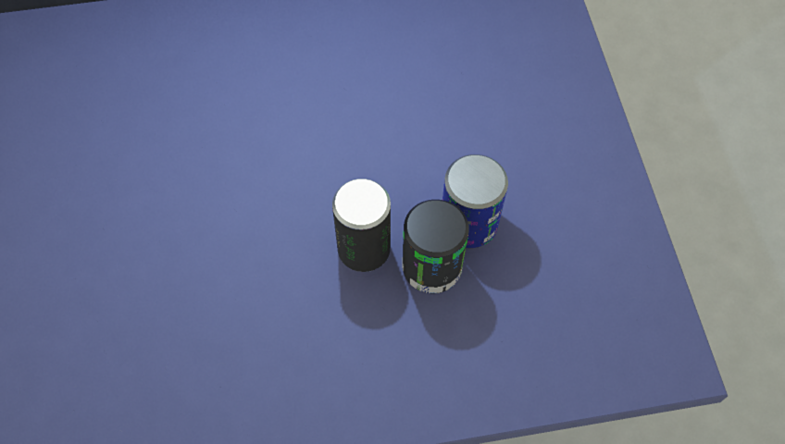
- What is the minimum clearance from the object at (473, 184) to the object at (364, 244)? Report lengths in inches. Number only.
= 2.7
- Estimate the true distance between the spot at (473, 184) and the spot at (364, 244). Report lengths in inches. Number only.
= 5.7
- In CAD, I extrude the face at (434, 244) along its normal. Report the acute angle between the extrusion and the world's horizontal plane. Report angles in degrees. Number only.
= 90
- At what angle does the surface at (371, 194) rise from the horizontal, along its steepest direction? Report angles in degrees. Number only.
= 0
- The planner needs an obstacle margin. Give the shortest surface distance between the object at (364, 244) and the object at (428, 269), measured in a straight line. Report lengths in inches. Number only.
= 0.7
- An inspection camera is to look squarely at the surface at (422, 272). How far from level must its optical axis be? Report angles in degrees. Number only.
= 0
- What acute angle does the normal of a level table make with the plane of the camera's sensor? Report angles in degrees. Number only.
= 62
